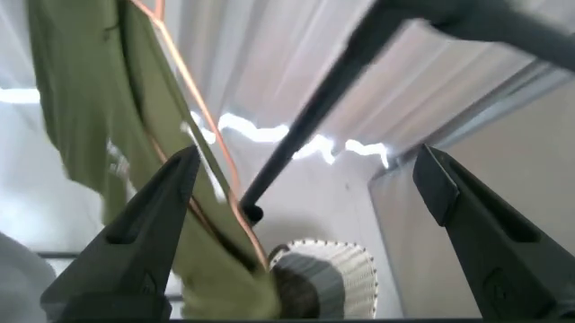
Compare the spot at pixel (491, 55) with the spot at pixel (402, 270): which one is closer to the camera?
The spot at pixel (491, 55)
depth of the spot at pixel (335, 163)
1.566 m
Depth estimate for the spot at pixel (91, 201), please.
1.031 m
how about the spot at pixel (506, 117), is it farther than 0.6 m from the camera
Yep
Is the spot at pixel (19, 144) farther from the camera than the spot at pixel (375, 31), or is it the other way around?
The spot at pixel (19, 144)
